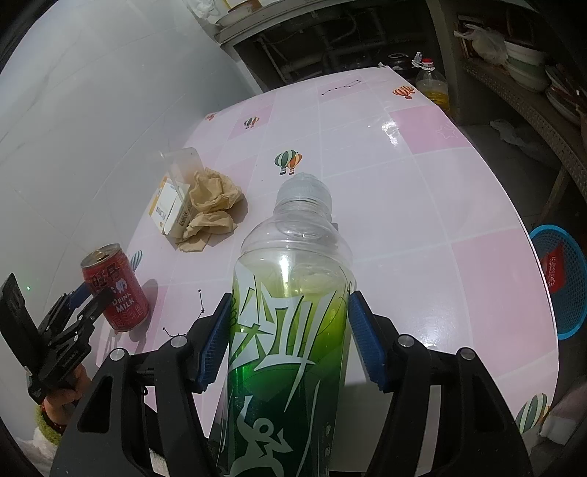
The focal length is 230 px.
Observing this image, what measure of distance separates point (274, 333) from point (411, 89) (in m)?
0.376

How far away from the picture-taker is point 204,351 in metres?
0.071

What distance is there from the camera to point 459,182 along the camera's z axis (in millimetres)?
150

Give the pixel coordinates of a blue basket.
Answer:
[561, 278]

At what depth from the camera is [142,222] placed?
0.398 metres

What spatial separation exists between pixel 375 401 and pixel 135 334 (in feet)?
0.945

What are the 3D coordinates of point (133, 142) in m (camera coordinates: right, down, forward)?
(-0.408, -0.257, 0.437)

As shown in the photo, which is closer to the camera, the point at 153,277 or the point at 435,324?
the point at 435,324

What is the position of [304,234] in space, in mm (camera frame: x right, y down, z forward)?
(6, -4, 107)

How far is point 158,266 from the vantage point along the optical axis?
279 millimetres

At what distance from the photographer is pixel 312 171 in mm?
238

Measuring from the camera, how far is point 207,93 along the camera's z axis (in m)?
0.708

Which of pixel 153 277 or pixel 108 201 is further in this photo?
pixel 108 201

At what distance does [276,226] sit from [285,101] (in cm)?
41.1

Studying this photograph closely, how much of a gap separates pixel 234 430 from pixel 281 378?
3.2 centimetres

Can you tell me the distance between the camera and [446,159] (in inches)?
6.60

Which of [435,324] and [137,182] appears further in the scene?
[137,182]

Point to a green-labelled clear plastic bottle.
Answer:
(289, 330)

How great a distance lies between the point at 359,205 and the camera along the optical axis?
0.611 ft
